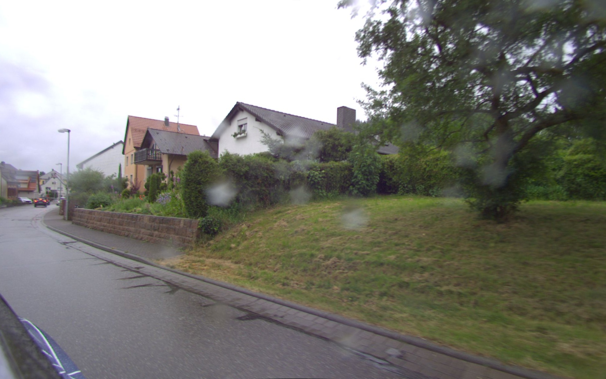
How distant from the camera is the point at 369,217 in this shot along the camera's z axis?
8.06 meters

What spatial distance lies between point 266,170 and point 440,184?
775cm

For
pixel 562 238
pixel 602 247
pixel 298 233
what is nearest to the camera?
pixel 602 247

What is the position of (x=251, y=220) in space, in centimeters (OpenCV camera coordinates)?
(-143, 96, 951)

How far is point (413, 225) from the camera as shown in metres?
6.85

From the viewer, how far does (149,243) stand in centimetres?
1068

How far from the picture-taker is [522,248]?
5061 millimetres

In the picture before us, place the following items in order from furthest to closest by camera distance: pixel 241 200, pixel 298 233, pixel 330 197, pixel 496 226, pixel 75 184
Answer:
pixel 75 184, pixel 330 197, pixel 241 200, pixel 298 233, pixel 496 226

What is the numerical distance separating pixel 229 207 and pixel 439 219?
6.09 meters

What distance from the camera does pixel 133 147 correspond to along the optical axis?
4134cm

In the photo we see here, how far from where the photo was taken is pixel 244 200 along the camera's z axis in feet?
33.6

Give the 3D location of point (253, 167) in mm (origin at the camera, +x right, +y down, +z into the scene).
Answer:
(-1448, -676, 10266)

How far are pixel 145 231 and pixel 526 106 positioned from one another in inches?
451

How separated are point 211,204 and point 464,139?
24.8 ft

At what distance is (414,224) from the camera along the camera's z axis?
6.90m

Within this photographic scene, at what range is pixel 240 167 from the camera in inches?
394

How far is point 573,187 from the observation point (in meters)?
10.6

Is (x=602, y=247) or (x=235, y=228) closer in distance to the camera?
(x=602, y=247)

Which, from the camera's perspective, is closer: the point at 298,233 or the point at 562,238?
the point at 562,238

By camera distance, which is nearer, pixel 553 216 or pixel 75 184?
pixel 553 216

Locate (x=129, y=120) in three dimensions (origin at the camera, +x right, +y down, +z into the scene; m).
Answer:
(-24.06, -9.33, 44.78)

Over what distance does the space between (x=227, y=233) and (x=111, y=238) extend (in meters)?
6.18

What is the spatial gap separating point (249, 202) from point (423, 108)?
634cm
